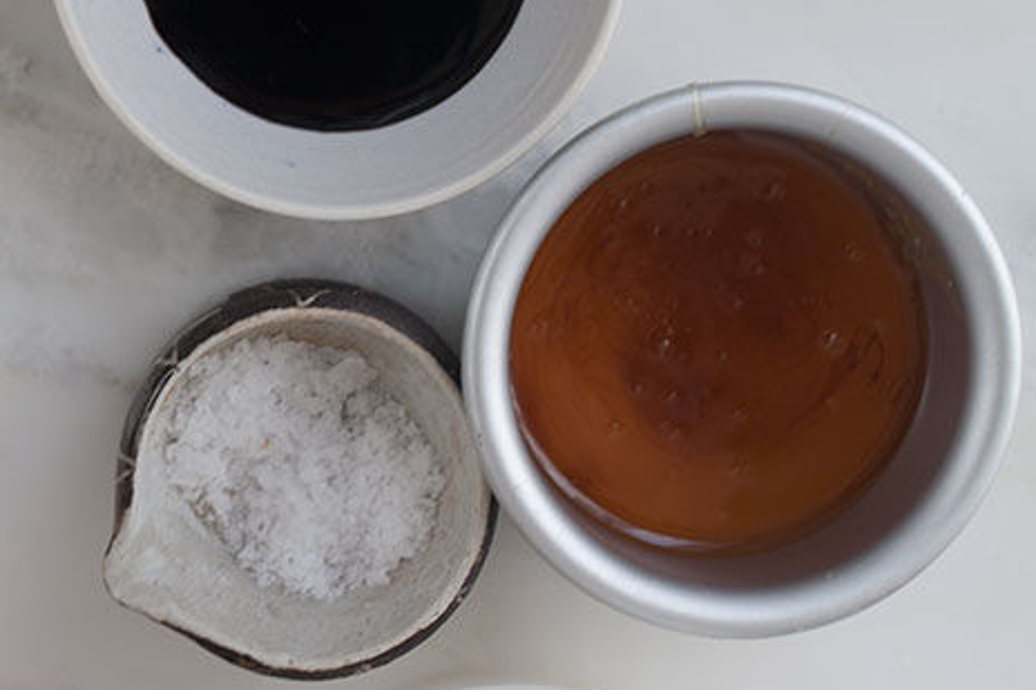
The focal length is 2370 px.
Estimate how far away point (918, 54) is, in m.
0.394
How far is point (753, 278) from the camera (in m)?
0.358
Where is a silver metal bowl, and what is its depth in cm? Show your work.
Position in the image: (880, 508)
Endpoints: (536, 548), (987, 231)
Span in pixels = sqrt((987 - 536)^2 + (548 - 231)^2) = 551 px
True span: about 7.9 cm
Depth = focal length * true span / span in pixels = 2370 * 7.9 / 551 = 34.0 cm
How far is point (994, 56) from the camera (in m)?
0.394
